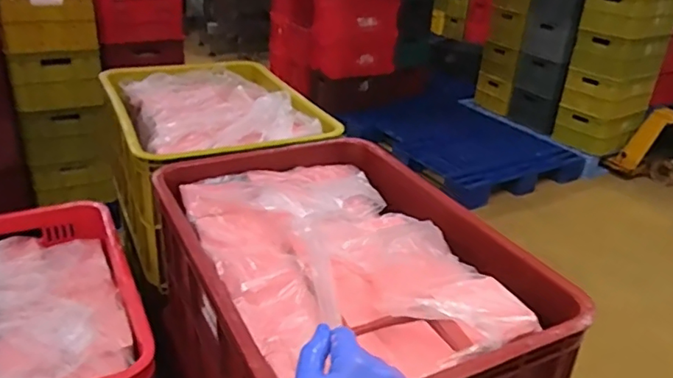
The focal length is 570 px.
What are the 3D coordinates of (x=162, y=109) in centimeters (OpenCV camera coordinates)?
(-33.4, -15.2, 109.7)

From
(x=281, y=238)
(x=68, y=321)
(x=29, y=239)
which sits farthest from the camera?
(x=29, y=239)

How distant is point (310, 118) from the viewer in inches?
43.00

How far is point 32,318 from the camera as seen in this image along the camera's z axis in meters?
0.904

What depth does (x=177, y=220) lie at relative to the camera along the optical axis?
0.698 metres

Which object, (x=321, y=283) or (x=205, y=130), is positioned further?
(x=205, y=130)

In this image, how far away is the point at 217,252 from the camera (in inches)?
26.62

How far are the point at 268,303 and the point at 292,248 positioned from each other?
9.0cm

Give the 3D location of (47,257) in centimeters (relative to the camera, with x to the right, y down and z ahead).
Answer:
(-55.3, 13.2, 109.4)

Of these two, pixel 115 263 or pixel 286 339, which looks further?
pixel 115 263

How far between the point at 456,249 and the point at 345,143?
0.313 m

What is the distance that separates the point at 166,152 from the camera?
921mm

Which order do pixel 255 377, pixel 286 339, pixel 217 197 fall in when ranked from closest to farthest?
pixel 255 377
pixel 286 339
pixel 217 197

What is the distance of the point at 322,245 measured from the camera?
2.222 ft

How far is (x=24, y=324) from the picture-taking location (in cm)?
89.2

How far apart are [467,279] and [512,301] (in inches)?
2.41

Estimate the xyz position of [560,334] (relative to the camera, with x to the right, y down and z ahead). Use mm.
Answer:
(217, 141, 553)

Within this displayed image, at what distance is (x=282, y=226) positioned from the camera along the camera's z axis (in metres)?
0.728

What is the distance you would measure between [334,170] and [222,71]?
592 millimetres

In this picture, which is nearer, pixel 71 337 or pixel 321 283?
pixel 321 283

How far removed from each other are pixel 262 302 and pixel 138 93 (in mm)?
753

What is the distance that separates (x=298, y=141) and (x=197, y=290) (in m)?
0.356

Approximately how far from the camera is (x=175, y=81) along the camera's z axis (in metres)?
1.321
